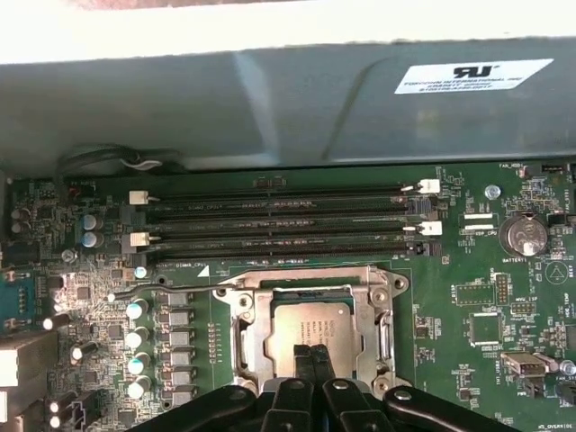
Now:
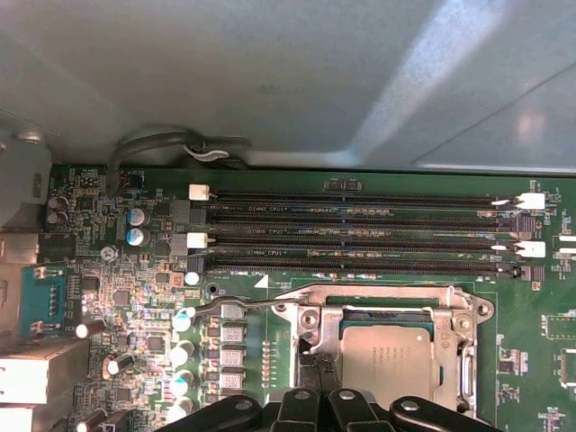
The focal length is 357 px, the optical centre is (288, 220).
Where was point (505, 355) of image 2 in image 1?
[420, 322]
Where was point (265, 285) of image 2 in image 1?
[207, 274]
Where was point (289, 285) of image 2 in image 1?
[227, 273]
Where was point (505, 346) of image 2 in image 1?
[420, 315]
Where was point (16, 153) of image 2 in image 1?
out of view
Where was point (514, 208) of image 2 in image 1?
[418, 193]
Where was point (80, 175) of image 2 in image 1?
[39, 189]
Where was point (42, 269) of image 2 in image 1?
[11, 273]
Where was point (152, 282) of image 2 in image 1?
[109, 278]
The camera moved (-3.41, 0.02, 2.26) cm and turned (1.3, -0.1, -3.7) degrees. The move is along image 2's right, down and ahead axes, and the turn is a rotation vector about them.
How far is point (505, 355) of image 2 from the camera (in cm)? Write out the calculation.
Same point in image 1: (420, 322)
Lens distortion: small
Corrected for the turn = (420, 322) rotated by (-1.3, 0.1, 3.7) degrees = (414, 339)
Parallax in x = 414 - 505 = -91 px
Pixels from centre = 414 - 288 = 126 px
Depth = (focal length × move right - pixels from centre × move ahead) / parallax = (357 × (-3.41) - 126 × 2.26) / (-91) = (-1217.37 - 284.76) / (-91) = -1502.13 / (-91) = 16.5 cm
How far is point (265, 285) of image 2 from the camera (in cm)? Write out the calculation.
Same point in image 1: (207, 274)
Lens distortion: small
Corrected for the turn = (207, 274) rotated by (-1.3, 0.1, 3.7) degrees = (204, 277)
Parallax in x = 204 - 265 = -61 px
Pixels from centre = 204 - 288 = -84 px
Depth = (focal length × move right - pixels from centre × move ahead) / parallax = (357 × (-3.41) - (-84) × 2.26) / (-61) = (-1217.37 - (-189.84)) / (-61) = -1027.53 / (-61) = 16.8 cm
